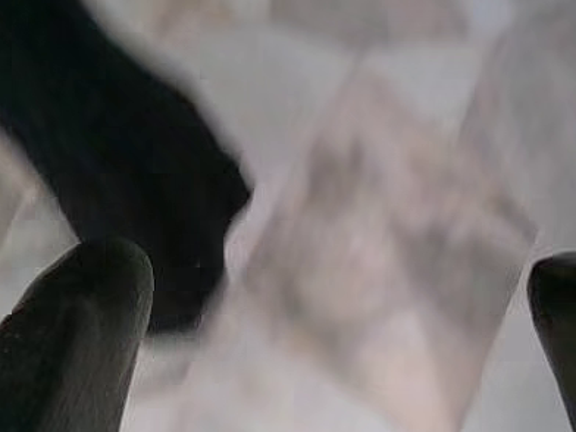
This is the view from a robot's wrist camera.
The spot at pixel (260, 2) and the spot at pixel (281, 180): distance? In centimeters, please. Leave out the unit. 28.9
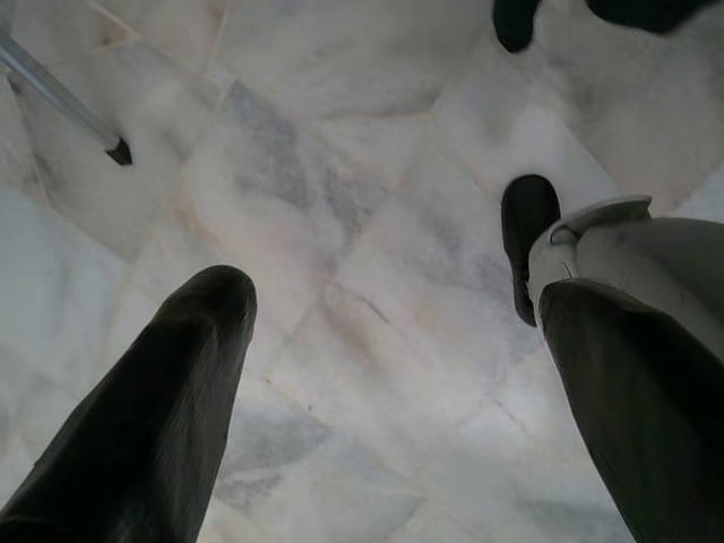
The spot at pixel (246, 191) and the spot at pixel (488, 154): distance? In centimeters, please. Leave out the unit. 33.1
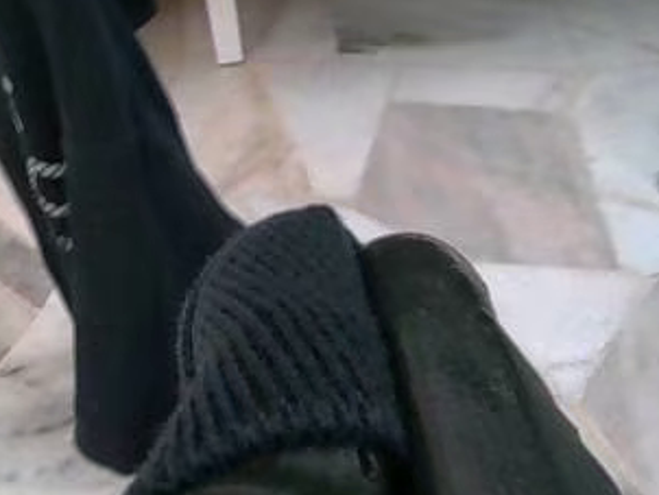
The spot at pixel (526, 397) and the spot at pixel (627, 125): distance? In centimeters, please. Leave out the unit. 112.4
